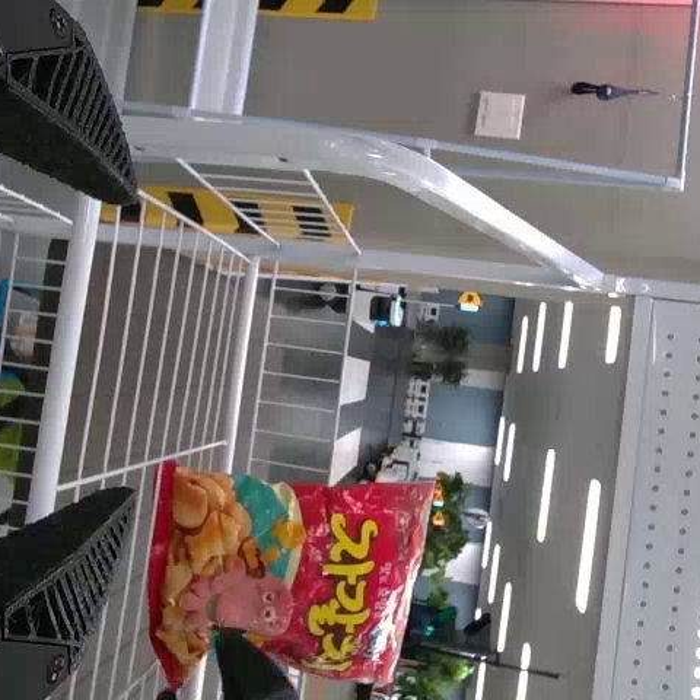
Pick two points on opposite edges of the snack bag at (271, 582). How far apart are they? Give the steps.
Actual span ~ 20.9 cm
Edges: (149, 573), (410, 594)
Span in pixels = sqrt((410 - 149)**2 + (594 - 573)**2) = 262 px
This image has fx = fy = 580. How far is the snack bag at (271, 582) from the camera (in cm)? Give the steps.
Depth = focal length * actual span / span in pixels = 580 * 20.9 / 262 = 46.3 cm
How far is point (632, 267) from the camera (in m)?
1.499
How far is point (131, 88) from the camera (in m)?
1.689
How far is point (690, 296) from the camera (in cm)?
48.3
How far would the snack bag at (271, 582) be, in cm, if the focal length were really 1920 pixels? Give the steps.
Depth = focal length * actual span / span in pixels = 1920 * 20.9 / 262 = 153.2 cm
